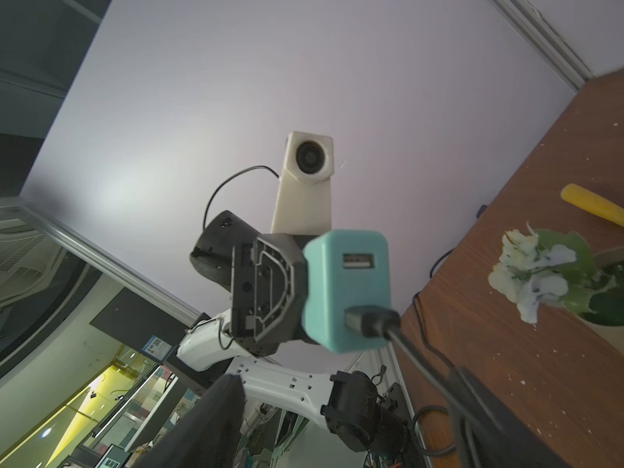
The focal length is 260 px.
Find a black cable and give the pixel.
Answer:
(370, 321)

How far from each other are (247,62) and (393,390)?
2.372 feet

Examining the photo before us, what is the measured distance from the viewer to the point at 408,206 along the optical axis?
0.639m

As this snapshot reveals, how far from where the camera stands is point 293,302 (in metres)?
0.121

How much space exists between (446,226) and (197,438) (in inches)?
26.73

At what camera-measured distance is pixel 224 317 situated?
404 millimetres

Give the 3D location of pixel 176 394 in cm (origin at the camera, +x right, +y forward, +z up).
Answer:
(-38.2, 78.6, -42.8)

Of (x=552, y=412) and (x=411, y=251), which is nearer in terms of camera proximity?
(x=552, y=412)

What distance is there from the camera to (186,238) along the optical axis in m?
0.706

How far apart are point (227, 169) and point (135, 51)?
301 millimetres

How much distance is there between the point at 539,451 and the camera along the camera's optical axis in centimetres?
5.6

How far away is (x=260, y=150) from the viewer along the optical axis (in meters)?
0.643

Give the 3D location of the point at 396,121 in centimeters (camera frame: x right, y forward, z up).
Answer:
(20.2, 60.6, 25.0)

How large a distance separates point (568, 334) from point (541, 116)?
52.8cm

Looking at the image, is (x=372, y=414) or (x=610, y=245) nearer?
(x=610, y=245)

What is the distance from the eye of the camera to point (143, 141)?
663 mm

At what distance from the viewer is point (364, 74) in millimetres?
593

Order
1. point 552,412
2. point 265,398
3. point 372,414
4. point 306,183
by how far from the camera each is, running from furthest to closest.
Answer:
point 265,398 → point 372,414 → point 552,412 → point 306,183
